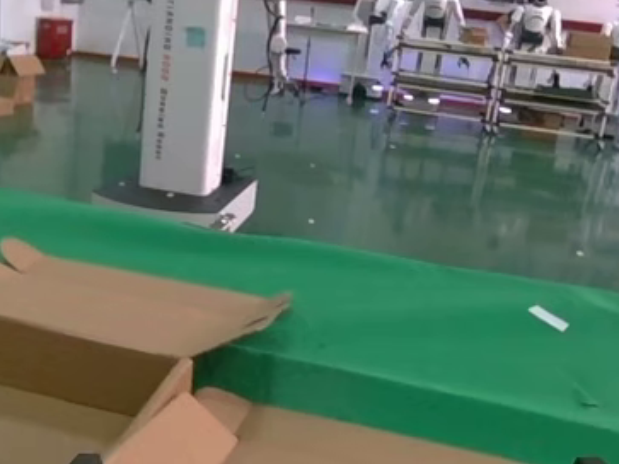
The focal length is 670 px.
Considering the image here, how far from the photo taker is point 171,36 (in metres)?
2.453

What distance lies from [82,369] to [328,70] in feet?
20.337

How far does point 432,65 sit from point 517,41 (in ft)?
2.471

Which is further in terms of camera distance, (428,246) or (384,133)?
(384,133)

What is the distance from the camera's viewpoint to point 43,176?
11.701 ft

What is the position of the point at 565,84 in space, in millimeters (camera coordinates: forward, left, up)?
(5857, -2241, 1297)

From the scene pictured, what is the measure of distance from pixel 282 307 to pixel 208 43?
2047 mm

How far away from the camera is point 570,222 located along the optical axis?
146.47 inches

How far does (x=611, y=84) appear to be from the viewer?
5727mm

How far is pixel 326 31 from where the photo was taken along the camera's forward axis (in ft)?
20.698

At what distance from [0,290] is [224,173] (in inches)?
104.14

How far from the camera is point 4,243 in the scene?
0.708 metres

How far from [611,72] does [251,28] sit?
3211mm

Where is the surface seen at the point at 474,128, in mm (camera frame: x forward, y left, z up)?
(5837, -1439, 903)

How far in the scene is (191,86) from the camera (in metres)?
2.501

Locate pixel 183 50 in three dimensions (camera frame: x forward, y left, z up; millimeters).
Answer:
(2458, 473, 681)

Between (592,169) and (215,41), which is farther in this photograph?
(592,169)

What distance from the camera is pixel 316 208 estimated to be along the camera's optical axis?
11.461ft

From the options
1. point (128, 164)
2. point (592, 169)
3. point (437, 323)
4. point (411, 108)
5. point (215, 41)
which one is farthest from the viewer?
point (411, 108)

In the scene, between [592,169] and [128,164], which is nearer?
[128,164]

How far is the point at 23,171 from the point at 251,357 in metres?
3.451

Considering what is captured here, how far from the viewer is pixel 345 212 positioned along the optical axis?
3.483m

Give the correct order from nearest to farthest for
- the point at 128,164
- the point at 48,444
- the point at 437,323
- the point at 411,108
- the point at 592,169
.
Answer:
the point at 48,444
the point at 437,323
the point at 128,164
the point at 592,169
the point at 411,108
